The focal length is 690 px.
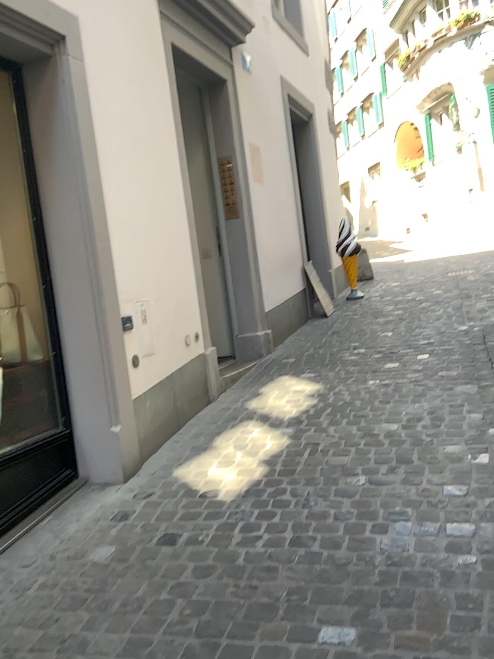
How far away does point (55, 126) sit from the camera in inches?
131

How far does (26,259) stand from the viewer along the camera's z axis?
355 cm

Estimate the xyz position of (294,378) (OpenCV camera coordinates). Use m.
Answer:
(0.34, 0.35, 4.85)

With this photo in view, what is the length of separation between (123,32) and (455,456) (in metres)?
2.88

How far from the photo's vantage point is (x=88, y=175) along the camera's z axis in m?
3.35

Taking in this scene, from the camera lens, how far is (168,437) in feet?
13.0

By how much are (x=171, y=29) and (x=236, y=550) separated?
3.52m

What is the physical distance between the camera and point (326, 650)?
195 centimetres

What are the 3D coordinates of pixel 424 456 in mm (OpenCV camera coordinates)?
(809, 580, 3149)

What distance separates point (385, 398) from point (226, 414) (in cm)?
96

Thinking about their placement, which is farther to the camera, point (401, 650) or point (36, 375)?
point (36, 375)

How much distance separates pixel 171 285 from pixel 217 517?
173 centimetres

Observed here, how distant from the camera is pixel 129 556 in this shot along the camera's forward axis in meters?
2.63

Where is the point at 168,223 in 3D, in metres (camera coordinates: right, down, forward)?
(-0.47, -0.64, 4.16)

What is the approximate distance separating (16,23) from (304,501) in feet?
7.81

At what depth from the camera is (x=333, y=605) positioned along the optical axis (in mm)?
2151

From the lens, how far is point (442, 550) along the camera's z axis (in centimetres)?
236

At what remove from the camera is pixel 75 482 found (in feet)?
11.2

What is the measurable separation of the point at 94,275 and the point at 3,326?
1.87ft
